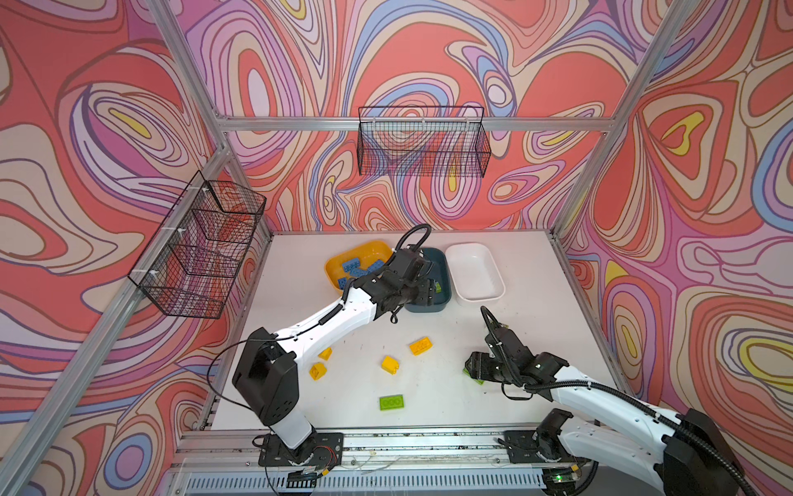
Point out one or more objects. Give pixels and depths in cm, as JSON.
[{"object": "orange yellow lego", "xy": [417, 347], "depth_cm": 91.6}]
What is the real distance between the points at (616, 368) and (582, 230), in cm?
49.0
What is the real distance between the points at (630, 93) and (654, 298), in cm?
58.2
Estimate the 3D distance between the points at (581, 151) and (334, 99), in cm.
82.9
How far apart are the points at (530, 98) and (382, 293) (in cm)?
76.3
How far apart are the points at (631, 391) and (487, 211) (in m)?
0.743
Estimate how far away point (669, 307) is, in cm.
74.7
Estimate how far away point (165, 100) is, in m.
0.743
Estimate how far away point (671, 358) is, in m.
0.751
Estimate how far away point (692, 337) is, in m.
0.694
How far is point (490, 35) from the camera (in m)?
0.796
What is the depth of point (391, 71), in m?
0.855
